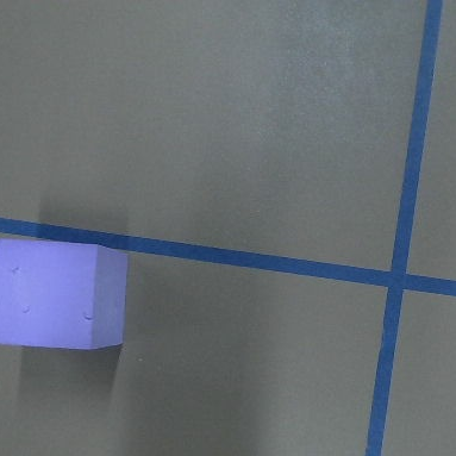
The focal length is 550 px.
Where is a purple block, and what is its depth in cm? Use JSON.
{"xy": [57, 292], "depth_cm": 31.4}
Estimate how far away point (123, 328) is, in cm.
36.9
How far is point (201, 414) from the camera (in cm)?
36.7
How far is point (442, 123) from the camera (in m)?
0.368
